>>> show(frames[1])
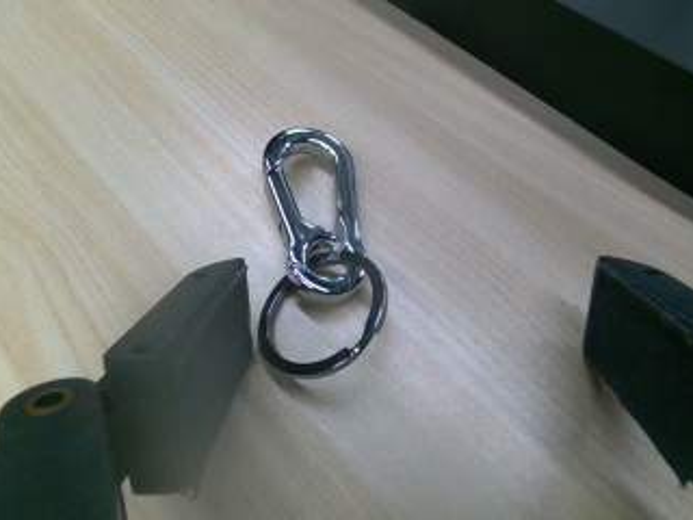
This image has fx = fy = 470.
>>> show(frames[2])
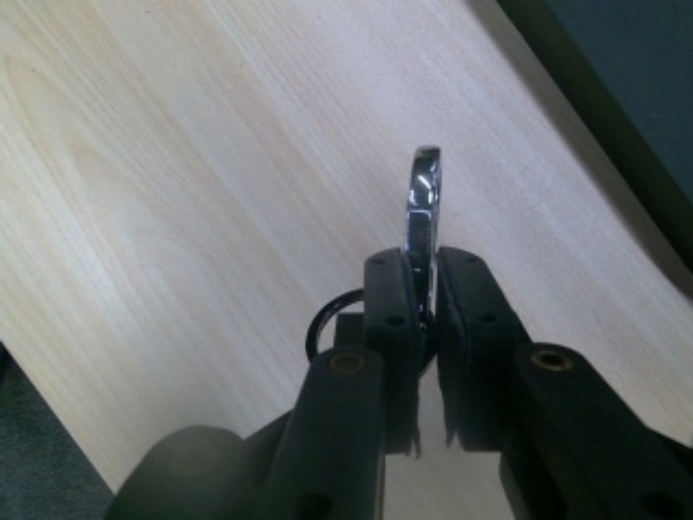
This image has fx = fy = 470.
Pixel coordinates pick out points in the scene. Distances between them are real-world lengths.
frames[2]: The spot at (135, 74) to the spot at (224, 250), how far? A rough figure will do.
approx. 7 cm
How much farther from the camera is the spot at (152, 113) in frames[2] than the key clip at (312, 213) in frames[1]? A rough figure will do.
5 cm
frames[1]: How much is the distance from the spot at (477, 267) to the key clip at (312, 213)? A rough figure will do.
approx. 4 cm
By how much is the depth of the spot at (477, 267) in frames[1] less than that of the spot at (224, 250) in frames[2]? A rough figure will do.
6 cm
